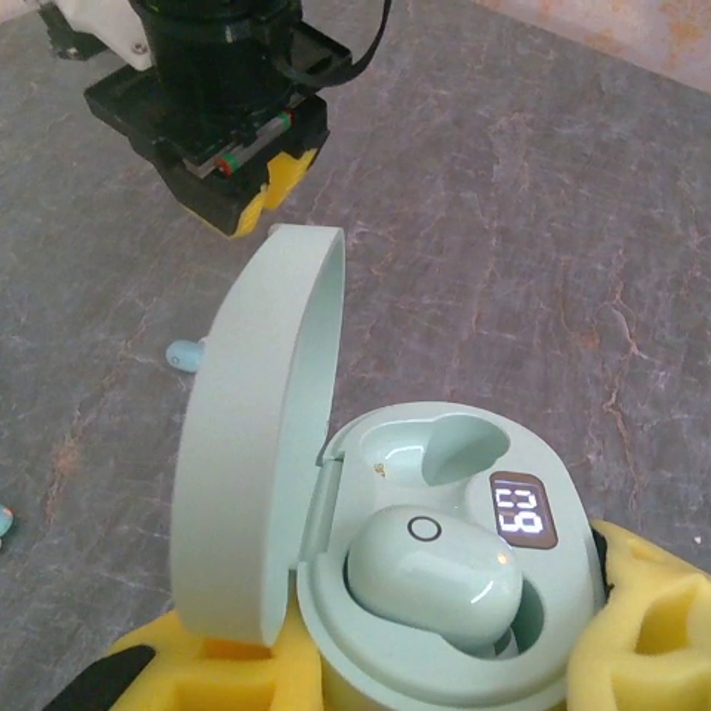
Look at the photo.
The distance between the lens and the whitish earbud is 2.6 inches.
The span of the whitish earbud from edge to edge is 0.5 inches.
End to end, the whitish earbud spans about 0.8 inches.
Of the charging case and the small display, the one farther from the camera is the small display.
